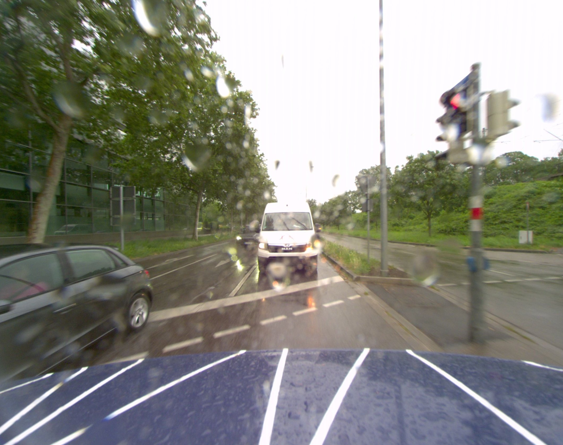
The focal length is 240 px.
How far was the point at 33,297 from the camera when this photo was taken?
2552 mm

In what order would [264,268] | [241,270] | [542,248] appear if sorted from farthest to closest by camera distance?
[542,248] → [241,270] → [264,268]

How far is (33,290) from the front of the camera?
2.56m

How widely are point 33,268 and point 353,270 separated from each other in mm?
7047

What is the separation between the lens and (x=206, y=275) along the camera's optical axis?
27.8 feet

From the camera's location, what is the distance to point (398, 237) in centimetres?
2757

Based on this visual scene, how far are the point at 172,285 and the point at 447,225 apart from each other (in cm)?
2862

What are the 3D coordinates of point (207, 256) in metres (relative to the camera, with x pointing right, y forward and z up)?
(-4.23, 13.78, -1.98)

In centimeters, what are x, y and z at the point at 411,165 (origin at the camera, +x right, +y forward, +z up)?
(1239, 2276, 534)

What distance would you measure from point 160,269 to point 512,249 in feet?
66.3

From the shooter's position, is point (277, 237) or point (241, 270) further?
point (241, 270)

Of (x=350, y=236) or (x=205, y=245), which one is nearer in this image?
(x=205, y=245)

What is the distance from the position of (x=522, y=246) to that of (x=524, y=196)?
11247 mm

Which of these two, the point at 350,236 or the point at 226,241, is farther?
the point at 350,236

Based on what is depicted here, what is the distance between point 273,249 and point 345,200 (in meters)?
47.8

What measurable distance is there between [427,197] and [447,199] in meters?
4.91

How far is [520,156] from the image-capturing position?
54.1 m

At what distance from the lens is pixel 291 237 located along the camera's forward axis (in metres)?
7.86

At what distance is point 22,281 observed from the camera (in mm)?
2372

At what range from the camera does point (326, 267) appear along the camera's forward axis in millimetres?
9561

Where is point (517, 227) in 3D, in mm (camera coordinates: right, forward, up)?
(20239, 20155, -423)

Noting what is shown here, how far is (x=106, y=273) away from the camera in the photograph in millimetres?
3338

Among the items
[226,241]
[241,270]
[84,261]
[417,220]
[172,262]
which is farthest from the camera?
[417,220]
